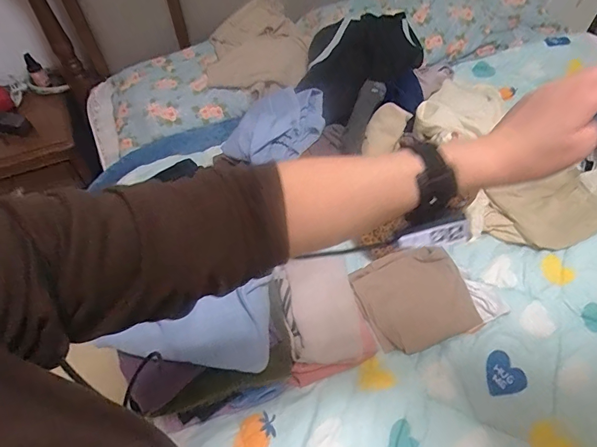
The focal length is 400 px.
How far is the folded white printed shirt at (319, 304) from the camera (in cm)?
88.2
